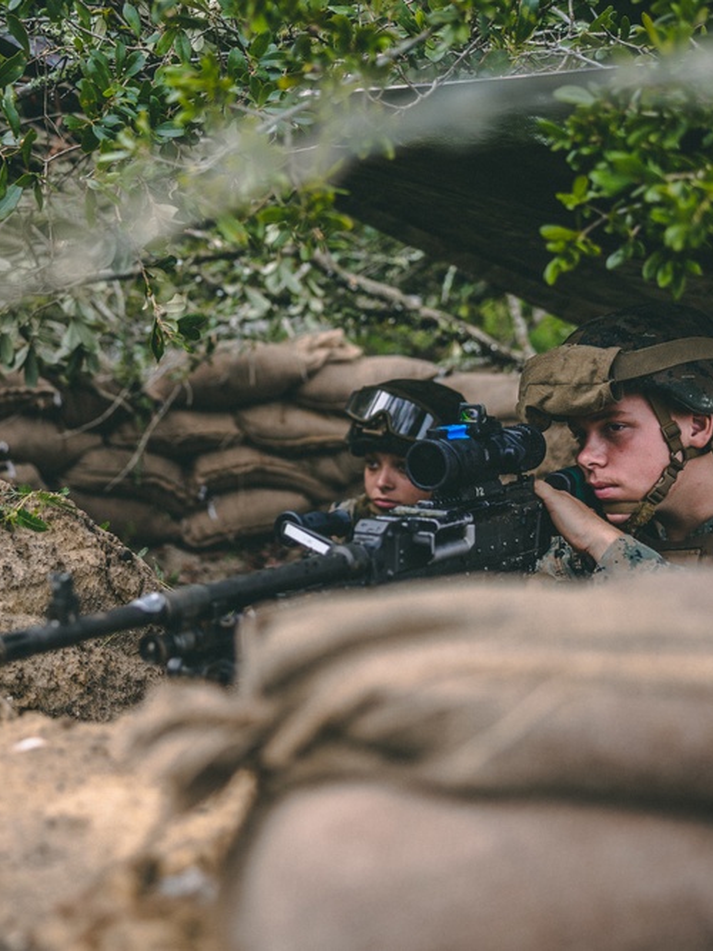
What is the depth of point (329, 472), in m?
5.688
